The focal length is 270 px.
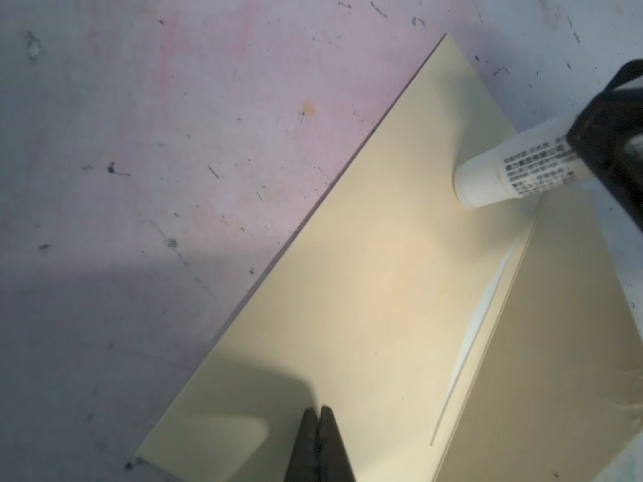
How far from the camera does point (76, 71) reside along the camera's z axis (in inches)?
3.29

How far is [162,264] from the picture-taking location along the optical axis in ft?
0.275

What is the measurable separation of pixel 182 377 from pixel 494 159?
14.7 cm

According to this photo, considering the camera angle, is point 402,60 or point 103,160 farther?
point 402,60

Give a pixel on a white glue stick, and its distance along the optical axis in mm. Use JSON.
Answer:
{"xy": [512, 175], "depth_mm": 118}

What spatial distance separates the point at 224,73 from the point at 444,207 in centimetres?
11.0

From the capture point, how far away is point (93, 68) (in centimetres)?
8.6

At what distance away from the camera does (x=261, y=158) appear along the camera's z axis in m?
0.103

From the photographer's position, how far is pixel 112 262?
0.258ft

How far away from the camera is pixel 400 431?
10.8 centimetres

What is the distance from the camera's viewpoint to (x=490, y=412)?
0.126m

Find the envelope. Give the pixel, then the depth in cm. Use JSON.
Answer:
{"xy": [357, 292], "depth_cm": 10.9}

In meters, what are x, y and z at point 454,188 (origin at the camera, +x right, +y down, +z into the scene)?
(0.068, -0.024, 0.142)

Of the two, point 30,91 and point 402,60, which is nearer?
point 30,91

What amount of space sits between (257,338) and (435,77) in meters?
0.149

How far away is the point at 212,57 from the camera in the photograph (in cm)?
10.2

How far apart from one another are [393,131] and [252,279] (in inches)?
3.59

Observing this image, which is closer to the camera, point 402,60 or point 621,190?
point 621,190

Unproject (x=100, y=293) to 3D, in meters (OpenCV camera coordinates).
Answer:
(-0.064, 0.014, 0.076)
